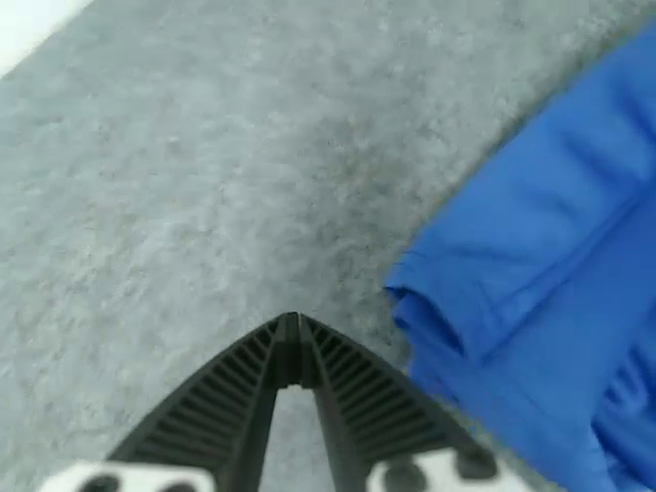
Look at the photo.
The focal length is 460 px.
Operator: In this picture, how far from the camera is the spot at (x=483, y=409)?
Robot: The depth is 6.6 inches.
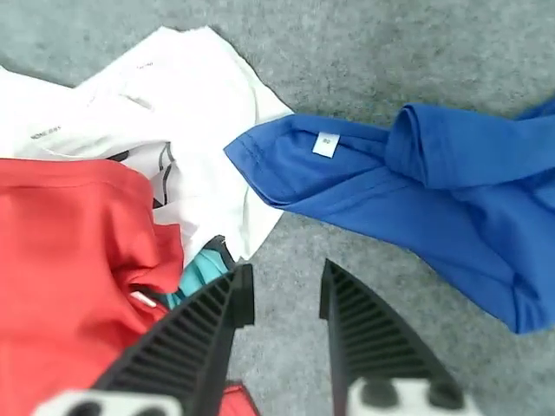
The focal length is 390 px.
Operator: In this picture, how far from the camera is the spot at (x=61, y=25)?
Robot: The depth is 11.7 inches.
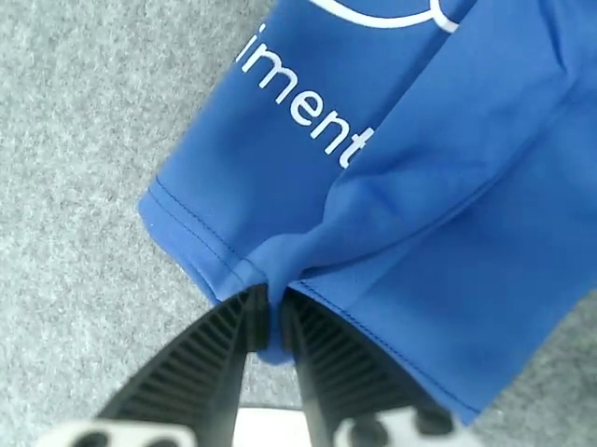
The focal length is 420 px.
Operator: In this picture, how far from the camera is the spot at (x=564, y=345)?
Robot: The depth is 6.3 inches.
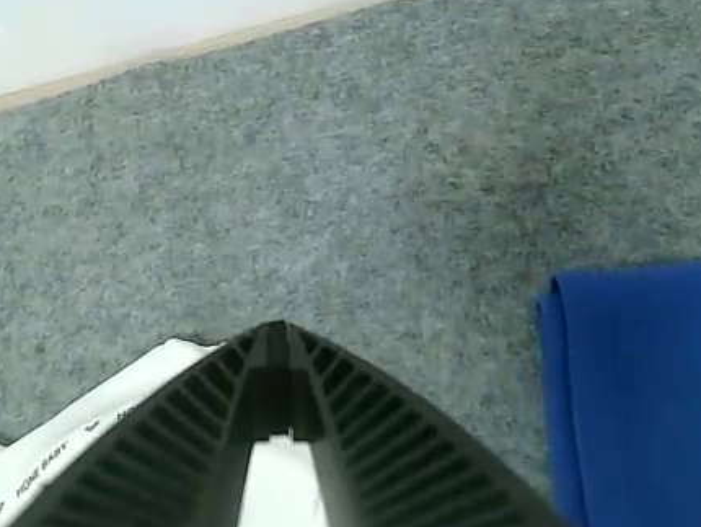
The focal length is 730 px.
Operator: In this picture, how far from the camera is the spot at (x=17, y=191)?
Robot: The depth is 13.4 inches.
